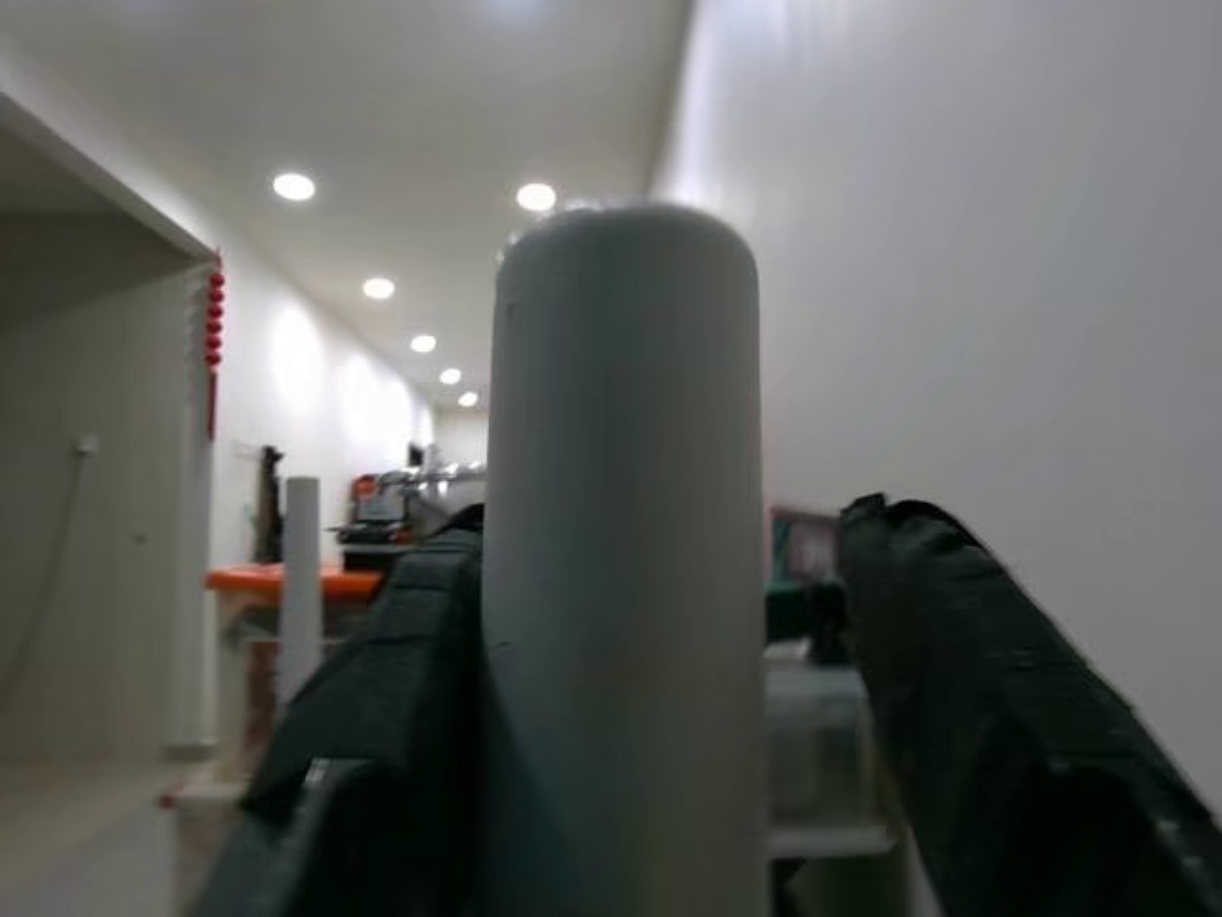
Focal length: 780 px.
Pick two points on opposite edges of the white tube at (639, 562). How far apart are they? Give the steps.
True size ≈ 2.9 cm
Opposite edges: (485, 562), (760, 562)
Size in pixels = 760 - 485 = 275 px
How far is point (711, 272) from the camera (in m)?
0.080
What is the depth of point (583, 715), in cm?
7.3
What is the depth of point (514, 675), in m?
0.075
